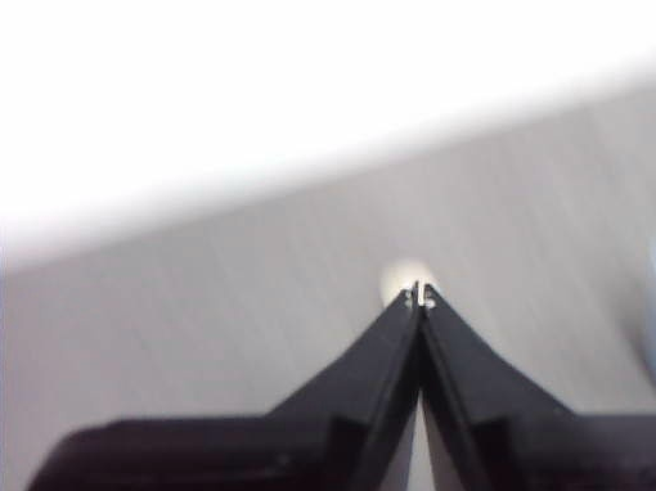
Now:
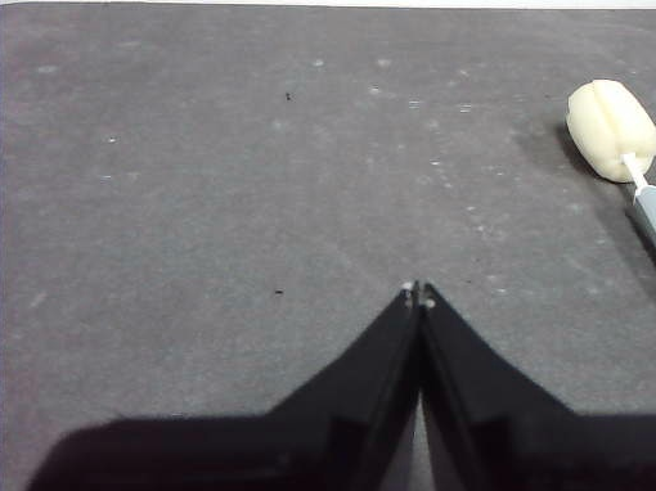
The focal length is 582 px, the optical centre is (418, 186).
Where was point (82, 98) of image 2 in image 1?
out of view
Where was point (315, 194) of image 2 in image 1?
hidden
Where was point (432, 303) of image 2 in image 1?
on the gripper
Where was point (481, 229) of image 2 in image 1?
hidden
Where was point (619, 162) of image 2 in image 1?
hidden
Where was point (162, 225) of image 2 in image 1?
out of view
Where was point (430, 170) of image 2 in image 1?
hidden
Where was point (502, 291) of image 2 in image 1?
out of view
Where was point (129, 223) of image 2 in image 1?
out of view
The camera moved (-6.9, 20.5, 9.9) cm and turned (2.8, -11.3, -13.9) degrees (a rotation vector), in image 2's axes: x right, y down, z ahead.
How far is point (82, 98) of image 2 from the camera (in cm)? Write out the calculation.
In image 1: out of view, so can't triangulate
Estimated depth ~ 47.8 cm
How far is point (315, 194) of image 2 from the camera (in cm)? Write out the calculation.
In image 1: hidden, so can't triangulate
Estimated depth ~ 38.2 cm
